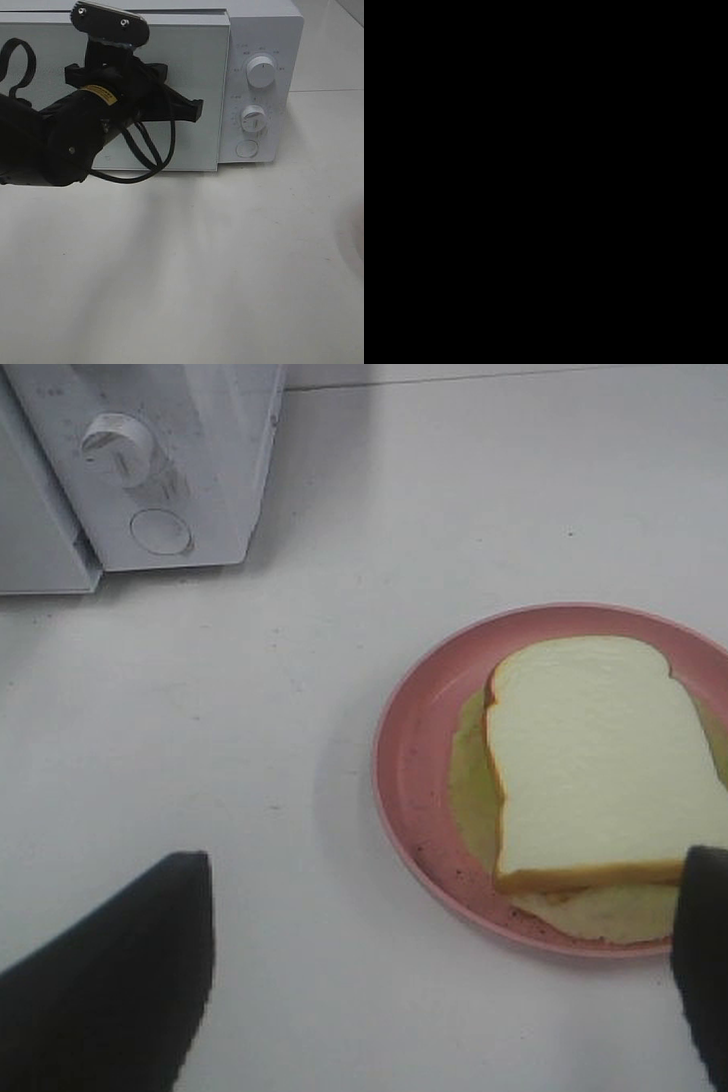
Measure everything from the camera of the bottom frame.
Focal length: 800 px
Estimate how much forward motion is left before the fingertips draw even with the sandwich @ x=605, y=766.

230 millimeters.

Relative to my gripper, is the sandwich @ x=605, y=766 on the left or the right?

Right.

